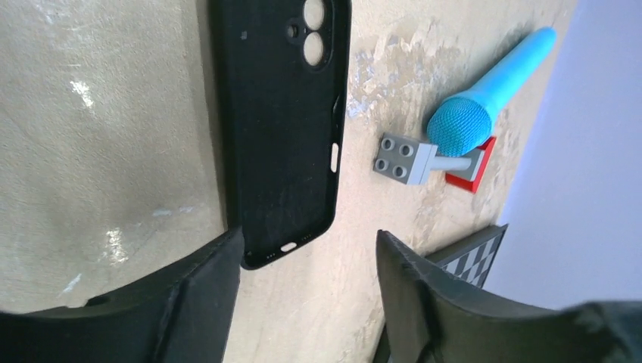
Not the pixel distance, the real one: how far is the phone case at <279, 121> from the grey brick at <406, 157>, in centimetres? 10.4 centimetres
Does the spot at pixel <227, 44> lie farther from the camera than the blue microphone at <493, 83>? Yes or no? no
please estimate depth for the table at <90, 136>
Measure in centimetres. 12.0 centimetres
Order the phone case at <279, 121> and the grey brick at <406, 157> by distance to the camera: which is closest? the phone case
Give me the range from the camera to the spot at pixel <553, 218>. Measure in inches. 21.9 inches
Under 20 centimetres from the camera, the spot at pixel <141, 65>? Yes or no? yes
